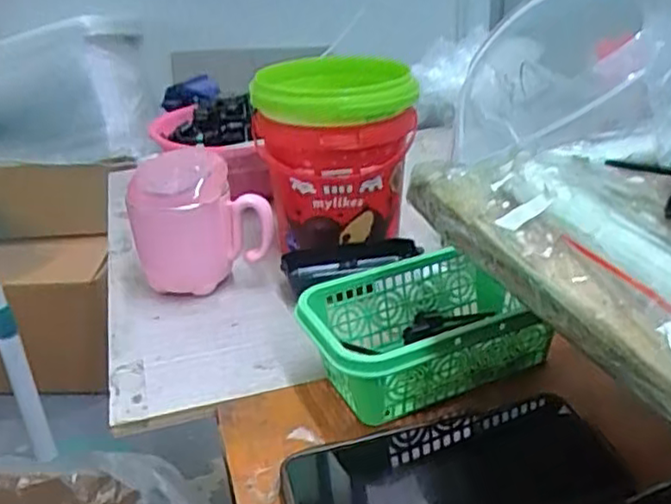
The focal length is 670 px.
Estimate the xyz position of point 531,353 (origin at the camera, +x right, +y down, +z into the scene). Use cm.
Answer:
(12.2, 6.3, 41.5)

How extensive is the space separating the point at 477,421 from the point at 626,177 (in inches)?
6.86

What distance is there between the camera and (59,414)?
153.4 cm

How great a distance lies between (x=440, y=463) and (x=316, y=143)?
24.3 cm

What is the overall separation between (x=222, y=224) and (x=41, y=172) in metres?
1.063

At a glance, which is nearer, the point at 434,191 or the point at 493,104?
the point at 434,191

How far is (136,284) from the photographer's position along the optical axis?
562 millimetres

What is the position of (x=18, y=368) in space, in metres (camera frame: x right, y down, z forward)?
(-0.544, 0.199, 1.149)

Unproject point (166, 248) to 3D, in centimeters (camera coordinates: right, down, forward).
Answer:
(-13.3, -0.2, 52.7)

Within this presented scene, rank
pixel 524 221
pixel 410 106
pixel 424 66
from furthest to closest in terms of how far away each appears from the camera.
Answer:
1. pixel 424 66
2. pixel 410 106
3. pixel 524 221

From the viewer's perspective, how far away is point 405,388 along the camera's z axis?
0.380m

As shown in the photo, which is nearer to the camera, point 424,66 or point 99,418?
point 424,66

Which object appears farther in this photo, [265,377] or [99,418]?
[99,418]

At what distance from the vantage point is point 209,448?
129.4 cm

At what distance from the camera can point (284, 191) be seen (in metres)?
0.547

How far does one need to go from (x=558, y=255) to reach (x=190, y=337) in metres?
0.295

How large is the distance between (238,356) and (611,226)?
0.908 feet

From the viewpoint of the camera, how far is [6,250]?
1.522m

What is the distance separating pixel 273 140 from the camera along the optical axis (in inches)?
21.58

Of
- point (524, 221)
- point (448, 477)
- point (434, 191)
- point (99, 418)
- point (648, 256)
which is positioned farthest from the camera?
point (99, 418)

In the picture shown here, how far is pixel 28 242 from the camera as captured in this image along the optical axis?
1582 mm

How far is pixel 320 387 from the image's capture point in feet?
1.403

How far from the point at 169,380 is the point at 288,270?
0.132 metres
